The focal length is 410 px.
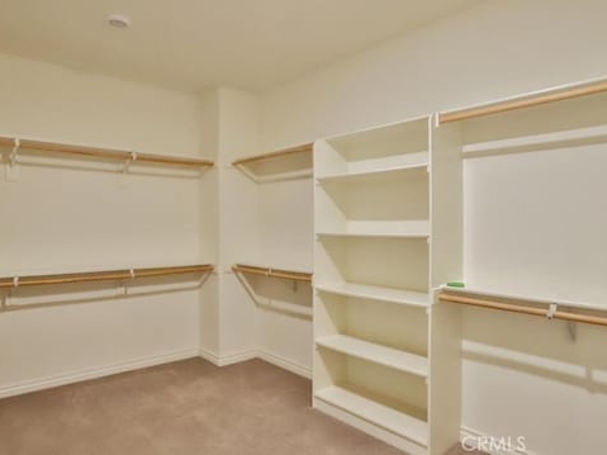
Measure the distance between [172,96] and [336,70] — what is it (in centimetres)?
157

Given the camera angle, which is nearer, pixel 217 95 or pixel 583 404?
pixel 583 404

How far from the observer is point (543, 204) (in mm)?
2243

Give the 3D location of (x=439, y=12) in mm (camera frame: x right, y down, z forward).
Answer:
(794, -1279, 2548)

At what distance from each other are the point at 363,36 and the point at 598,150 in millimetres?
1543

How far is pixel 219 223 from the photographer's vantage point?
12.2 feet

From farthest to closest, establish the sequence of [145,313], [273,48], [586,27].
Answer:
[145,313], [273,48], [586,27]

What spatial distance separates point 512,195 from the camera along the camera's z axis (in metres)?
2.34

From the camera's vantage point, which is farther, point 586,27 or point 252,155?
point 252,155

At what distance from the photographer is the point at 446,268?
95.2 inches

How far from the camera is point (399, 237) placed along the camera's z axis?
2.69 meters

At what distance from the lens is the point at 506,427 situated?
2.37m

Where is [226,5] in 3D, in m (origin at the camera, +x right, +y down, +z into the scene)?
(-0.45, -1.29, 2.38)

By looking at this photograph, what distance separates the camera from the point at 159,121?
3.71m

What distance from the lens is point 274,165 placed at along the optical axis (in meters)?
3.81

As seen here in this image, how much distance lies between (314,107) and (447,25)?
1172mm

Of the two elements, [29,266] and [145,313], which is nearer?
[29,266]

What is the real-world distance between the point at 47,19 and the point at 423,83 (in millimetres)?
2390

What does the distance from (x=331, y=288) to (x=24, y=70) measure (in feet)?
9.23

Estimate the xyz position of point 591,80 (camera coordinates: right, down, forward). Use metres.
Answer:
(1.19, -0.61, 1.85)

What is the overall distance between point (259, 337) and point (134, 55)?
2.68m

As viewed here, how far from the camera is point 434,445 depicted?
231 centimetres

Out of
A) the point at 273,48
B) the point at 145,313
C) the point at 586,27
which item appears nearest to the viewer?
the point at 586,27
